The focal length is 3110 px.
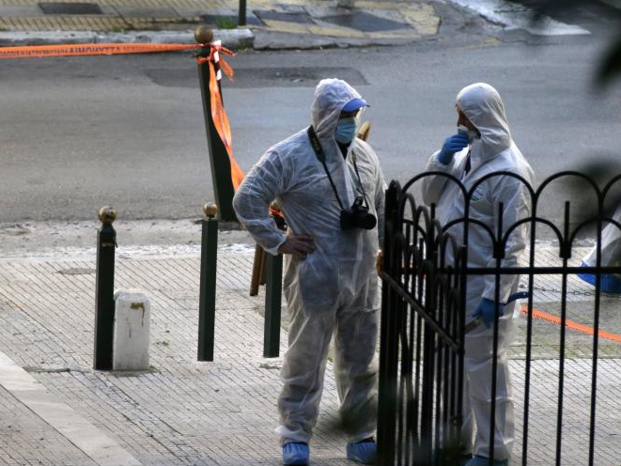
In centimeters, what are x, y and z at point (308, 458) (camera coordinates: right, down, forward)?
(-1, 105, 1448)

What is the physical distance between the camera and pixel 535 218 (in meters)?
10.2

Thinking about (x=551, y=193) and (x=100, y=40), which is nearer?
(x=551, y=193)

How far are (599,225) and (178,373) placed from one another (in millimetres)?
13057

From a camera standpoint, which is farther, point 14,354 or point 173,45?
point 173,45

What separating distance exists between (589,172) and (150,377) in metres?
13.0

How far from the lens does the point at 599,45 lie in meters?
3.75

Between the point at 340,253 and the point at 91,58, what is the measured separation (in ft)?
68.6

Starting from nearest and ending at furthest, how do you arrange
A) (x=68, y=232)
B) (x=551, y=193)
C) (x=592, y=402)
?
(x=551, y=193) → (x=592, y=402) → (x=68, y=232)

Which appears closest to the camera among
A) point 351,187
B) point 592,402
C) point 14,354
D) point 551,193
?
point 551,193

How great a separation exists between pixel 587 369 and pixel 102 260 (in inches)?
113

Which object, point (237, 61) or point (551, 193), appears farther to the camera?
point (237, 61)

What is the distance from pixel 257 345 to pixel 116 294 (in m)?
1.62

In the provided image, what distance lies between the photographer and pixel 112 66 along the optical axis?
34.2m

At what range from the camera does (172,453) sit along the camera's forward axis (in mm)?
14463

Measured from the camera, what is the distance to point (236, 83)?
3275 centimetres

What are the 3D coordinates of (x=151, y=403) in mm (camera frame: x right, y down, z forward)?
(-818, 878, 15985)

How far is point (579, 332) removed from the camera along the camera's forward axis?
19.2 m

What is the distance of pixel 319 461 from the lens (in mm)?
14718

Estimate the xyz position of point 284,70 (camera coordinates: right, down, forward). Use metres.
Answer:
(-0.29, -1.78, 34.16)

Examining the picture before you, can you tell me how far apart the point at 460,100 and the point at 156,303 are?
633cm

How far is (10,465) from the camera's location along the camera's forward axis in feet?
45.1

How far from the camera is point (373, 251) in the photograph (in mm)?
14464
